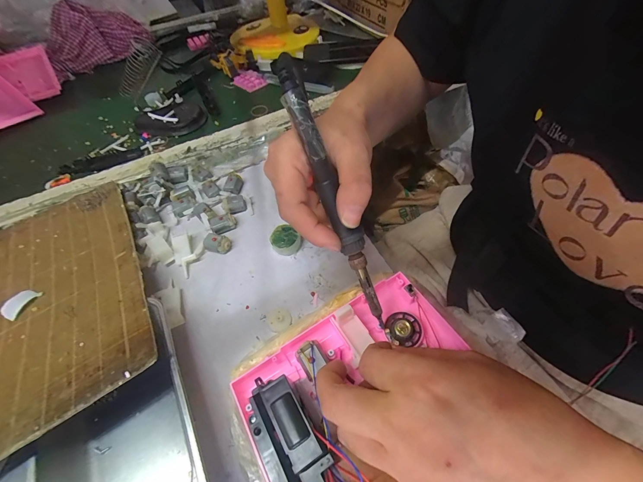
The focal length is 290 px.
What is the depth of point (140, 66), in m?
0.405
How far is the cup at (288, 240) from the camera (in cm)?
32.4
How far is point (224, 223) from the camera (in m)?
0.339
